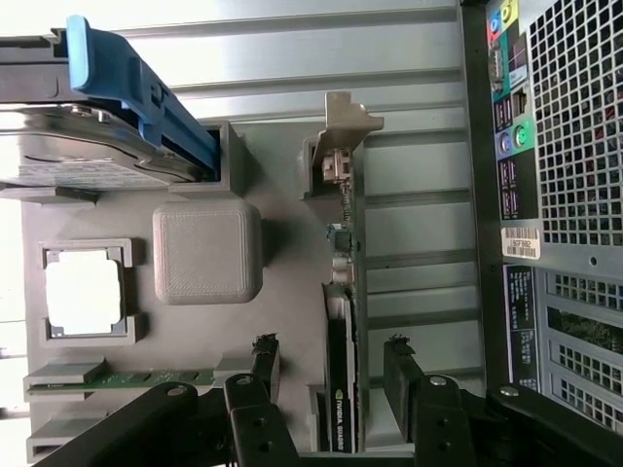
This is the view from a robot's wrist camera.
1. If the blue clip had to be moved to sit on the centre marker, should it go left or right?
right
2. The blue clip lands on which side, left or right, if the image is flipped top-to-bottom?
left
